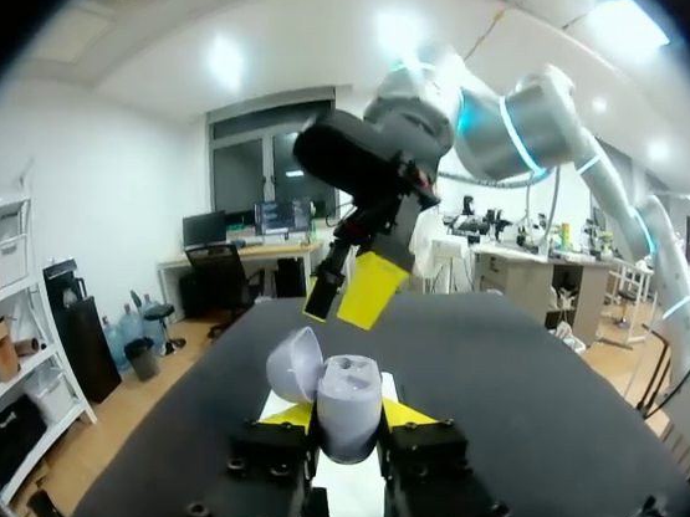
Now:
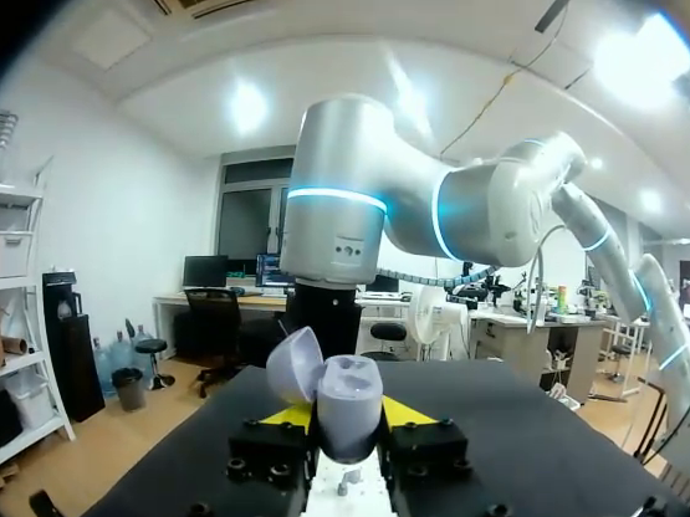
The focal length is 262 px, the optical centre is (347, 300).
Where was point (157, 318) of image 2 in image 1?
[162, 284]
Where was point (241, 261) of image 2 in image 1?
[239, 214]
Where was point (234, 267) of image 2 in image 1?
[232, 220]
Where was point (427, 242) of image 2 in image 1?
moved
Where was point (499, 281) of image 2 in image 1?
[500, 216]
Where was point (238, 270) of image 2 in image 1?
[236, 222]
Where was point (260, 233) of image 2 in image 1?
[255, 182]
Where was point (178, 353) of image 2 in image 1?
[187, 314]
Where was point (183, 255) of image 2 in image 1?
[180, 217]
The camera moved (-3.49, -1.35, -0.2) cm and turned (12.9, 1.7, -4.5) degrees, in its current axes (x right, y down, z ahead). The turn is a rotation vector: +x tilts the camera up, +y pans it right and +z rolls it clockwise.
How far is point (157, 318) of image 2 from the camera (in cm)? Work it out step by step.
Match in image 1: (162, 284)
Lens distortion: too large to triangulate
Depth: about 216.1 cm
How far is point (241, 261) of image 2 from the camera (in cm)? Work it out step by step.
Match in image 1: (239, 214)
Lens distortion: too large to triangulate
Depth: about 301.9 cm
